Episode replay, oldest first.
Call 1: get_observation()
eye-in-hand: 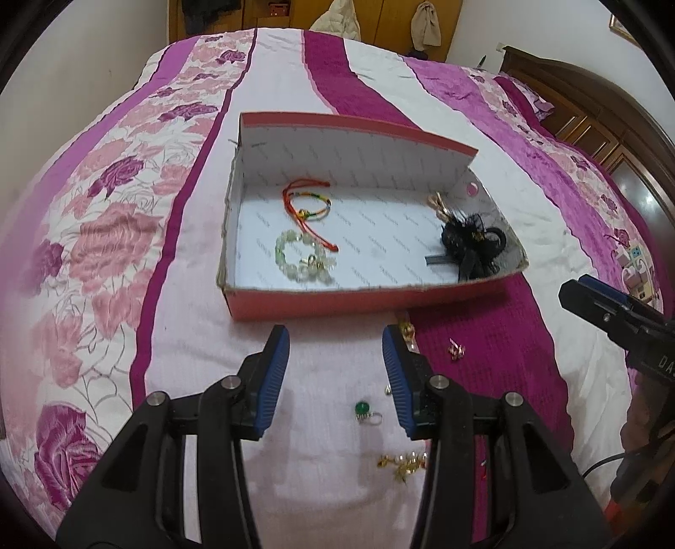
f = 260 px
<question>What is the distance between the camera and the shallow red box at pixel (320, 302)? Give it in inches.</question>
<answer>6.3</answer>
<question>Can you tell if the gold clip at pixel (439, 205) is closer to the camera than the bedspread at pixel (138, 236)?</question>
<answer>no</answer>
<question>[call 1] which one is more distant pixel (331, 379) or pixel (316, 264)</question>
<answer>pixel (316, 264)</answer>
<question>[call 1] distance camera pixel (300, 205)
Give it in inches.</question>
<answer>9.9</answer>
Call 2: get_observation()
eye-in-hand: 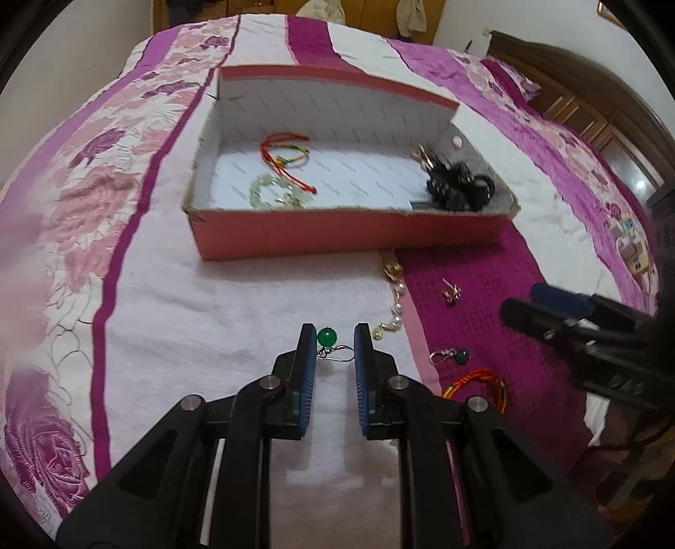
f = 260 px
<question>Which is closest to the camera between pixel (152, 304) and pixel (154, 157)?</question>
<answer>pixel (152, 304)</answer>
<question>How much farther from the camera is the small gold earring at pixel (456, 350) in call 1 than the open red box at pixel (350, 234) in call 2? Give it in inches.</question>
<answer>1.0</answer>
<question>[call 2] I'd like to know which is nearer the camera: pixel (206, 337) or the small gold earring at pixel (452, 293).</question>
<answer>pixel (206, 337)</answer>
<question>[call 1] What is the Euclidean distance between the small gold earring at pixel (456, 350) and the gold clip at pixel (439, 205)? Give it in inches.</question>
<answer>7.0</answer>
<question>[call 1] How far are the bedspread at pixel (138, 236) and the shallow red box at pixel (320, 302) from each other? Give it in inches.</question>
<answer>7.6</answer>
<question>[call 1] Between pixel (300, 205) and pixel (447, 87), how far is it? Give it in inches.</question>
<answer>40.9</answer>
